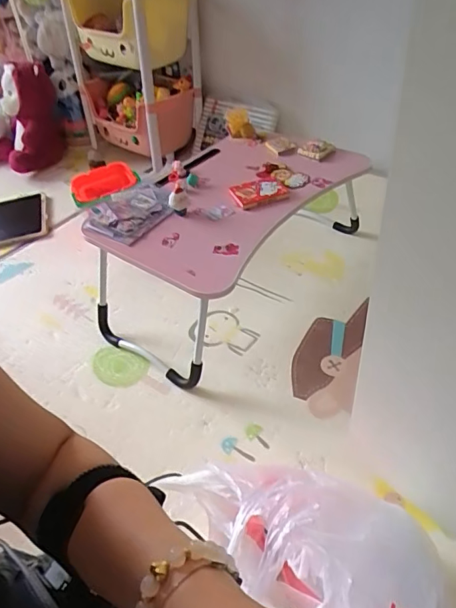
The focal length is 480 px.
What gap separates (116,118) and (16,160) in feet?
1.43

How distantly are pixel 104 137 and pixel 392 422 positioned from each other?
5.102 ft

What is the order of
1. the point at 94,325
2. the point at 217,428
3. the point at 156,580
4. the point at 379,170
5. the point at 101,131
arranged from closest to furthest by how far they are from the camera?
the point at 156,580, the point at 217,428, the point at 94,325, the point at 379,170, the point at 101,131

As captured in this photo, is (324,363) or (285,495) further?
(324,363)

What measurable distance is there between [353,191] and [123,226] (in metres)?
0.64

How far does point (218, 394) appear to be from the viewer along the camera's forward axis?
98.7cm

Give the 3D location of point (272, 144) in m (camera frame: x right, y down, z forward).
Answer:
(0.119, -0.421, 1.278)

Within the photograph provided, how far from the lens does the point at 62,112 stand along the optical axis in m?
2.00

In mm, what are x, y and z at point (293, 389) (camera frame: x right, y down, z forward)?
(134, 175, 991)

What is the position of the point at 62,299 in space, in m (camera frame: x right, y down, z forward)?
(-0.432, -0.011, 1.265)

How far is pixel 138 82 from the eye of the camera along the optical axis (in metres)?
1.79

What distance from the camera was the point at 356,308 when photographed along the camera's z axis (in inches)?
42.95

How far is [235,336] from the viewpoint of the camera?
1.12 meters

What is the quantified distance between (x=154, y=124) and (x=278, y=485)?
1416mm

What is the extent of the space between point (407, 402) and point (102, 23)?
159.2 cm

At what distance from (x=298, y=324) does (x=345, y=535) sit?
0.63 meters

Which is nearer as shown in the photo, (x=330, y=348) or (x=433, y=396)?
(x=433, y=396)

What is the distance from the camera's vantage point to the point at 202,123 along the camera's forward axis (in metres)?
1.85

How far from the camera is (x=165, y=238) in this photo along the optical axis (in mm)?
964

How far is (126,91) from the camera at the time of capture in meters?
1.85

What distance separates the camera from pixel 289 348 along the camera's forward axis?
1.07m

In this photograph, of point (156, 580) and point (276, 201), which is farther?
point (276, 201)

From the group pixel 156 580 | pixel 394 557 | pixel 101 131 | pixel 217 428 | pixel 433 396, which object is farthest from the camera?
pixel 101 131
